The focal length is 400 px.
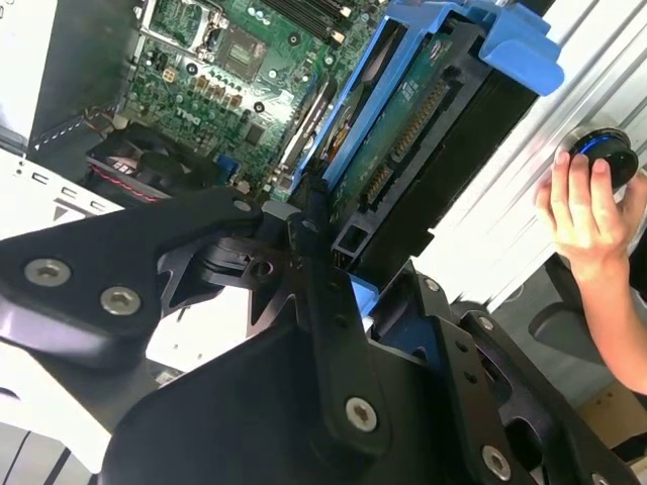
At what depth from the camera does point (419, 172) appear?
0.106 m

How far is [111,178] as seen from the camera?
1.001 ft

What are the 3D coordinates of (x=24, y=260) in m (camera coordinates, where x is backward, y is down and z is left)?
(-0.065, 0.003, 0.049)

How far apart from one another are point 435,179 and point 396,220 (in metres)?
0.016

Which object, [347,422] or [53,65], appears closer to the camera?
[347,422]

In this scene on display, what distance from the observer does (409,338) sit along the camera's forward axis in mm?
108

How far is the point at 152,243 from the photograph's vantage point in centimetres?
8.2

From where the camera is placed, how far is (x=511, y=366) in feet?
0.343

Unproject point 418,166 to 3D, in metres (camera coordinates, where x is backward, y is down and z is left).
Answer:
(-0.106, -0.020, -0.025)

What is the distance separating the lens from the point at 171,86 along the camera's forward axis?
1.318 feet

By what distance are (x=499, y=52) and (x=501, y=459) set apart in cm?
8.1

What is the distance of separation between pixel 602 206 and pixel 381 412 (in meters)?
0.430

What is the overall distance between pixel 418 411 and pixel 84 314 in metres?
0.062

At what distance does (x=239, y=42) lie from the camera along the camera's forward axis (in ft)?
1.250

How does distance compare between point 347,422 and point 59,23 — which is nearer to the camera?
point 347,422

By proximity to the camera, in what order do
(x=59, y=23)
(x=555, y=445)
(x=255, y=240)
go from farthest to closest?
1. (x=59, y=23)
2. (x=255, y=240)
3. (x=555, y=445)

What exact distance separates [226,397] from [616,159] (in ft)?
1.537

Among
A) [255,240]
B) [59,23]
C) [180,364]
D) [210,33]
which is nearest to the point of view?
[255,240]

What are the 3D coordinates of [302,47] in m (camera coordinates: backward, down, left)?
(-0.383, -0.185, 0.018)

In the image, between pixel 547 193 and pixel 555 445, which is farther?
pixel 547 193

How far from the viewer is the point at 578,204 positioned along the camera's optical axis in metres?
0.408

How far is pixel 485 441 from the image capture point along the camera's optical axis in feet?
0.233

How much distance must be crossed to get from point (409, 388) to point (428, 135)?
0.061m
